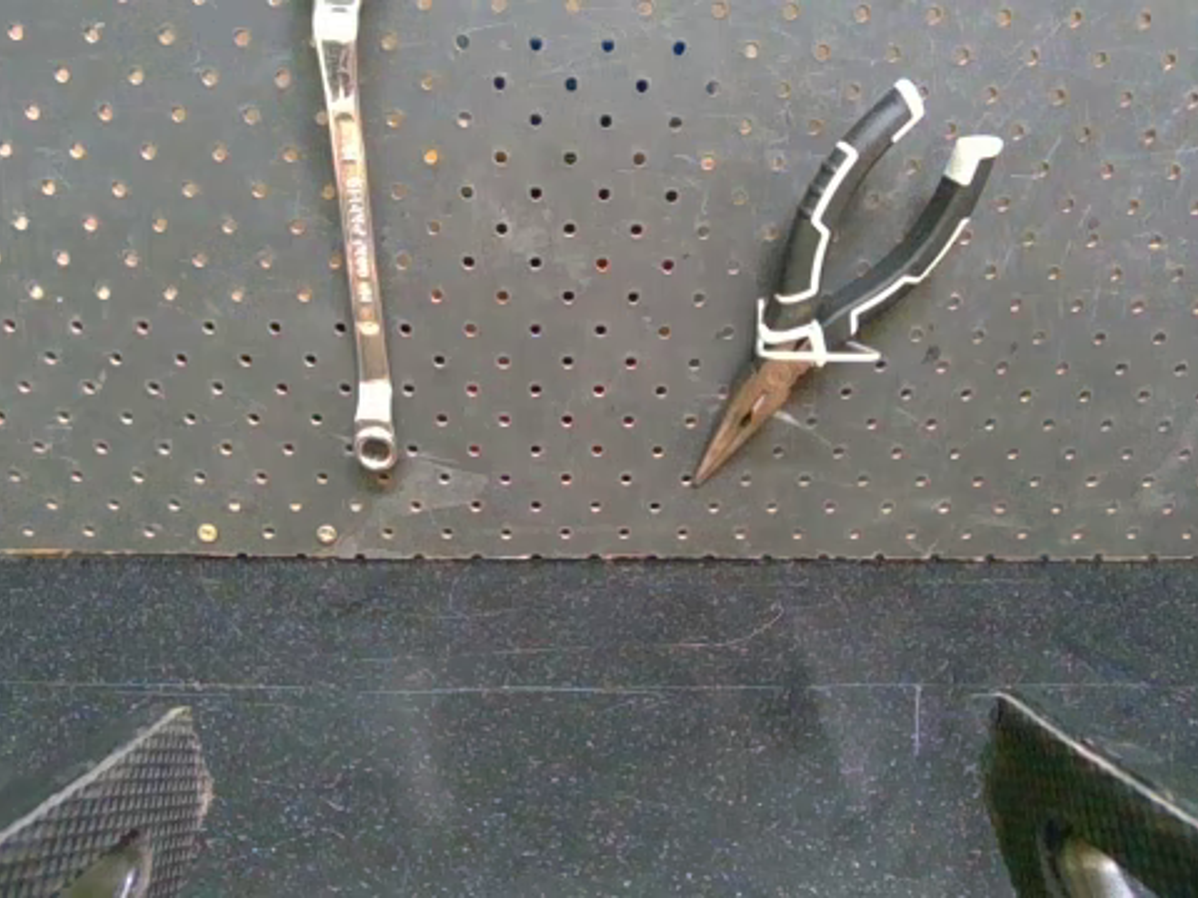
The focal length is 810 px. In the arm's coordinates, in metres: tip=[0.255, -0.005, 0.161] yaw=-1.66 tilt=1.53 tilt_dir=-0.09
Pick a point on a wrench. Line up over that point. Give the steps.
Wrench: at (365, 250)
Spot straight below the gripper: below the image
Error right in the image ~ -0.093 m
Error up in the image ~ 0.231 m
Image right, in the arm's axes = (cos(yaw), sin(yaw)) = (cos(-1.66), sin(-1.66)) = (-0.089, -0.996)
Image up, in the arm's axes = (-sin(yaw), cos(yaw)) = (0.996, -0.089)
Move = error right * image right + error up * image up = -0.093 * (-0.089, -0.996) + 0.231 * (0.996, -0.089) = (0.238, 0.072) m
New position = tip + move = (0.255, -0.005) + (0.238, 0.072) = (0.493, 0.067) m
Distance to move = sqrt(0.238**2 + 0.072**2) = 0.249 m
Lined up to begin with (within 0.02 m)? 0.249 >= 0.02, so no
